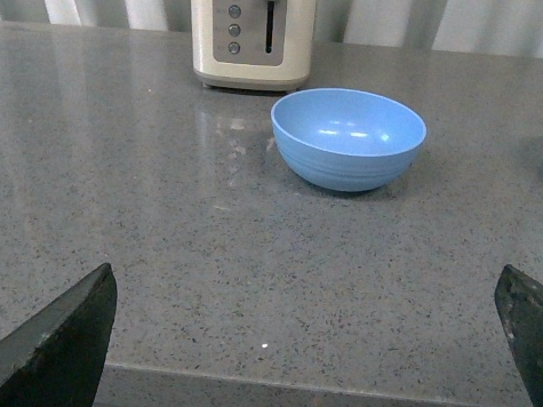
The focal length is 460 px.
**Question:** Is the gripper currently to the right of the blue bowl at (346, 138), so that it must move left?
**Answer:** No.

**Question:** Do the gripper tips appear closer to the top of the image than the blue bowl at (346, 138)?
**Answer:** No.

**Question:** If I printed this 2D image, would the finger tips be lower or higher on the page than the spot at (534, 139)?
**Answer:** Lower.

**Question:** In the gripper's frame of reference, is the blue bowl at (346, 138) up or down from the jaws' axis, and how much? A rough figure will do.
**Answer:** Down by 5 in.

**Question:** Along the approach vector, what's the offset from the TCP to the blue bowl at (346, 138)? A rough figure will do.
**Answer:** Roughly 13 in.

